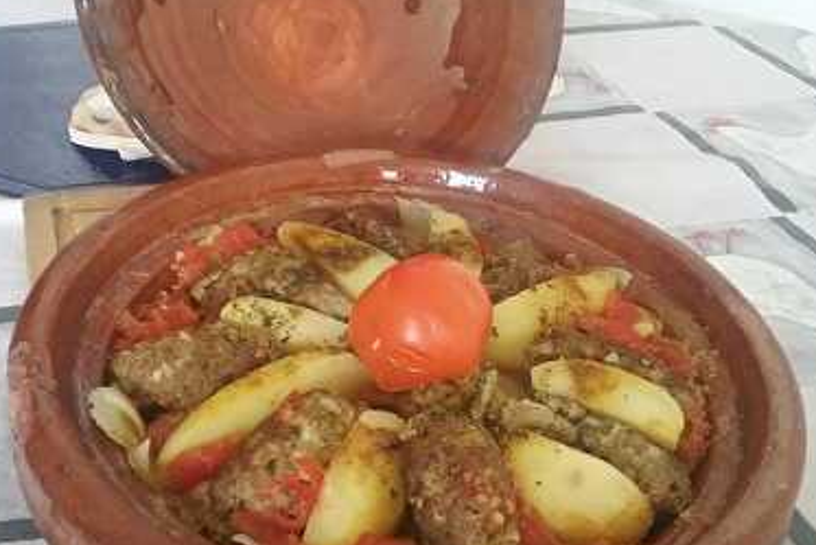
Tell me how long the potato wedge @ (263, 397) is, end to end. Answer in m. 0.080 metres
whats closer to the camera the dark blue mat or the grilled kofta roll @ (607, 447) The grilled kofta roll
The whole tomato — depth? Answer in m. 0.626 metres
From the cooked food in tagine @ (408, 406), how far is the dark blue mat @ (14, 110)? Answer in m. 0.378 metres
